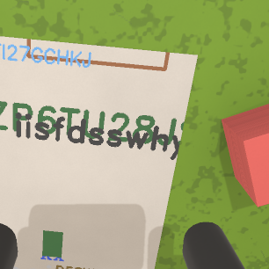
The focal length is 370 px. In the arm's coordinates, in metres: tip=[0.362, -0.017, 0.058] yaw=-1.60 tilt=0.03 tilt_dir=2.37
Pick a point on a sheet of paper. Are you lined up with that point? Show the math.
Sheet of paper: pixel (25, 169)
Where the gripper would land: (102, 155)
Offset right in the picture ~ -0.044 m
Offset up in the picture ~ -0.008 m
Picture right, in the arm's axes = (cos(yaw), sin(yaw)) = (cos(-1.60), sin(-1.60)) = (-0.029, -1.000)
Picture up, in the arm's axes = (-sin(yaw), cos(yaw)) = (1.000, -0.029)
Move = offset right * picture right + offset up * picture up = -0.044 * (-0.029, -1.000) + (-0.008) * (1.000, -0.029) = (-0.007, 0.044) m
New position = tip + move = (0.362, -0.017) + (-0.007, 0.044) = (0.355, 0.027) m
Length of the move = sqrt((-0.007)**2 + 0.044**2) = 0.045 m
Lined up (within 0.02 m)? 0.045 >= 0.02, so no
